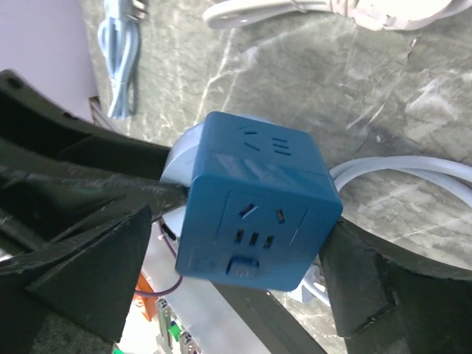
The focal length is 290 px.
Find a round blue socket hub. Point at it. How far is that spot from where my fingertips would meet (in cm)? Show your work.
Where the fingertips would meet: at (231, 211), depth ≈ 14.9 cm
Round blue socket hub: at (264, 206), depth ≈ 10.9 cm
Ahead = object depth - fingertip depth = 10.9 - 14.9 = -4.0 cm
Right of the fingertips ≈ 1.4 cm
Down from the fingertips ≈ -0.7 cm
Total distance = sqrt(ahead^2 + right^2 + down^2) = sqrt((-4.0)^2 + 1.4^2 + (-0.7)^2) = 4.3 cm
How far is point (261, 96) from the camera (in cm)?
24.6
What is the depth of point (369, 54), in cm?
16.8
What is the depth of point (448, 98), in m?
0.148
